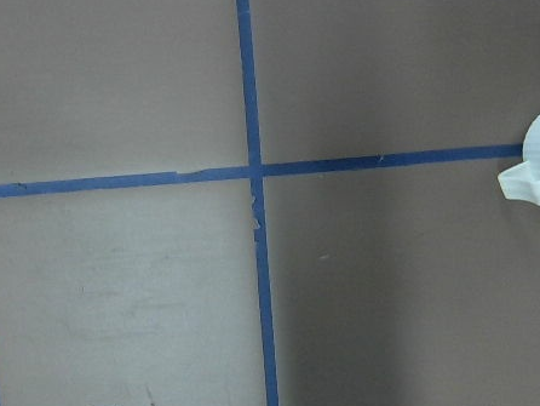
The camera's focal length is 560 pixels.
range the spot at (124, 170) to the spot at (102, 226) (centimeters):
5.0
the spot at (466, 218) to the spot at (0, 210) dist (centimeters):
38.0
the spot at (251, 324) ↔ the spot at (246, 97) distance (centimeters):
18.6
the spot at (105, 356) depth (from camera) (centimeters):
46.7
the spot at (0, 210) distance from lens (centimeters):
45.1
